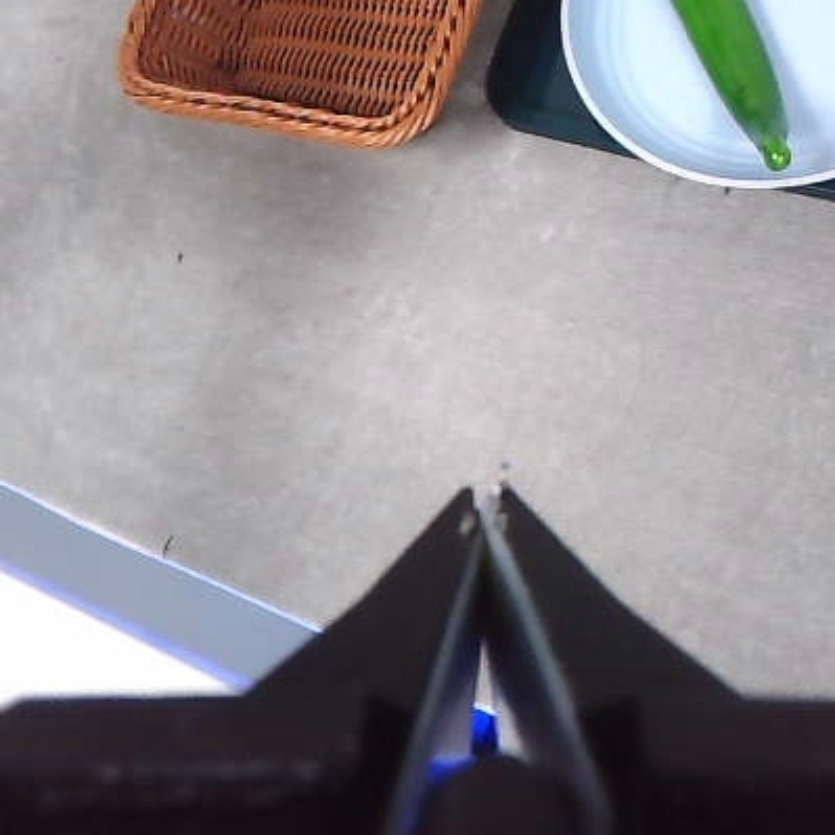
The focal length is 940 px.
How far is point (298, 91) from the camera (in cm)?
52.0
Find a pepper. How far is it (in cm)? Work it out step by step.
Position in the image: (718, 7)
Endpoints: (685, 33), (747, 4)
Apparent size = sqrt((747 - 685)^2 + (33 - 4)^2) = 68 px
Real size ≈ 2.9 cm
Depth = focal length * real size / apparent size = 940 * 2.9 / 68 = 40.1 cm
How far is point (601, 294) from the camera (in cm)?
44.3
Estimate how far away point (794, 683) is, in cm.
37.5
